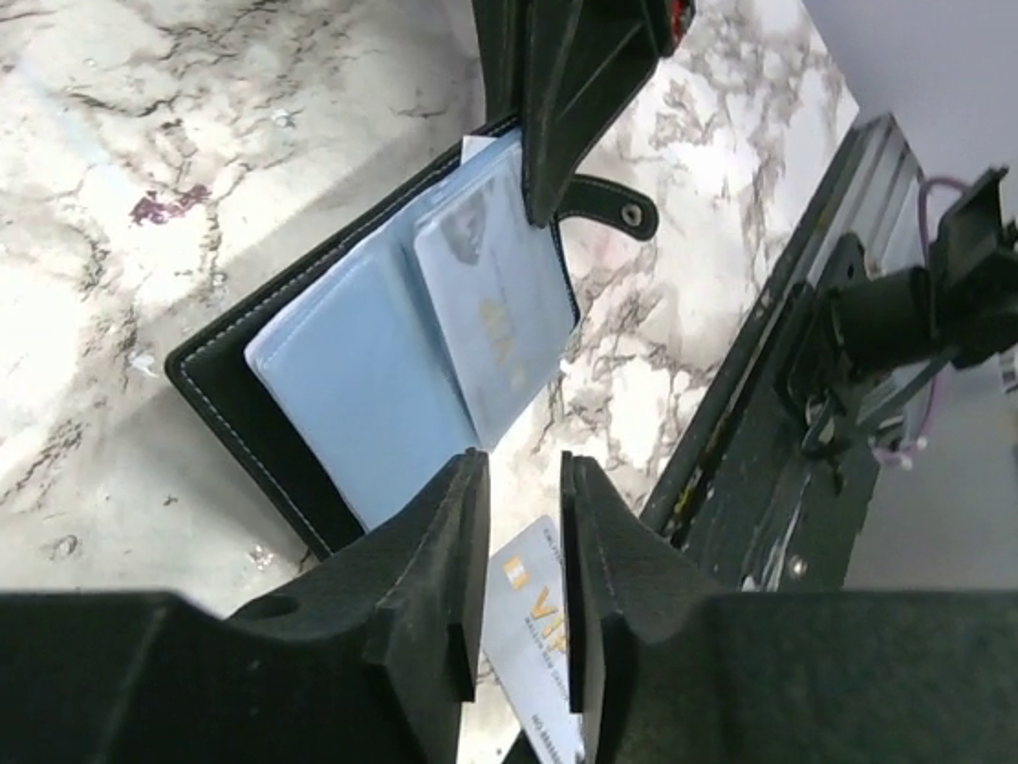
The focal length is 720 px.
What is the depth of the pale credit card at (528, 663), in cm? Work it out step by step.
Real size ≈ 8.1 cm
Opposite edges: (514, 537), (540, 763)
Apparent size = √((540 − 514)² + (763 − 537)²) = 227 px
Distance from the camera = focal length × real size ÷ apparent size = 720 × 8.1 ÷ 227 = 25.7 cm
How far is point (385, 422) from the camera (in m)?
0.219
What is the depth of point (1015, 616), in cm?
3.4
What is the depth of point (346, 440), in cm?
20.6
